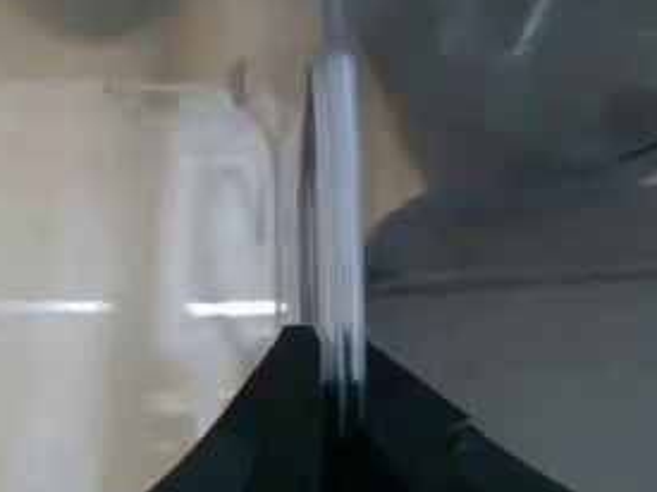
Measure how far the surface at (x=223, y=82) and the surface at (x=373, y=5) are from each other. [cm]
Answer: 5.7
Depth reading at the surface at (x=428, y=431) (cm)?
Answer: 7.5
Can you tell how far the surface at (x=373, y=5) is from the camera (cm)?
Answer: 24.9
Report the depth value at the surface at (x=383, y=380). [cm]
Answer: 8.8
